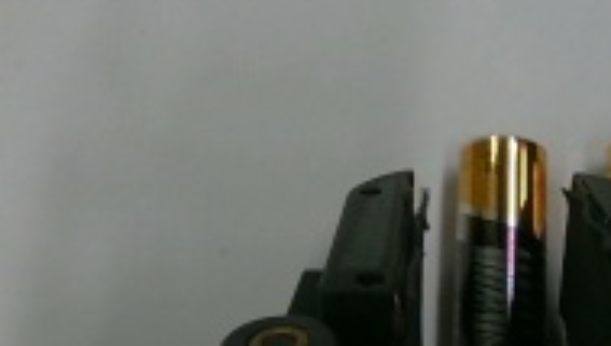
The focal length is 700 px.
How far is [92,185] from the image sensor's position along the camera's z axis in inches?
5.19

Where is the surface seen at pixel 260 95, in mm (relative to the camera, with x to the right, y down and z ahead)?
(-8, -14, 132)

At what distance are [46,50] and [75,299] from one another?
48mm

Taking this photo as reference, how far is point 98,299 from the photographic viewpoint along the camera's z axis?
12.5 centimetres

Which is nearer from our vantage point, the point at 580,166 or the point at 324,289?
the point at 324,289

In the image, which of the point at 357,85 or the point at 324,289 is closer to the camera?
the point at 324,289

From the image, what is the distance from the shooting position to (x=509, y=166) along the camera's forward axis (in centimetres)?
9.5

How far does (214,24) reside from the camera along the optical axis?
13.8 cm

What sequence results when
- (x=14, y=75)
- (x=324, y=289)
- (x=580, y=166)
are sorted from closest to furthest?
1. (x=324, y=289)
2. (x=580, y=166)
3. (x=14, y=75)

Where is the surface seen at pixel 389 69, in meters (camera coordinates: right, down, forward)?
(0.016, -0.019, 0.129)

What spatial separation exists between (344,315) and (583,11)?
0.084 meters

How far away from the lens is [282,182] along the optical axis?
0.126 meters

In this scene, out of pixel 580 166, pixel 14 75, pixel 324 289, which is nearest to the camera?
pixel 324 289

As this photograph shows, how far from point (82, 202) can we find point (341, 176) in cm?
4.6

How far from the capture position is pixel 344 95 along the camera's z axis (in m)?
0.129

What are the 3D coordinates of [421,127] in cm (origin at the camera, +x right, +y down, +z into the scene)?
(2.1, -0.8, 12.4)

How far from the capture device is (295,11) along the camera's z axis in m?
0.136

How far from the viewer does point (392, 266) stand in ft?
0.248

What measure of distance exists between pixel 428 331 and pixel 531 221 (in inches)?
0.86

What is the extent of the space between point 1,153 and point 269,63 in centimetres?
5.0

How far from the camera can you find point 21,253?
0.426 feet
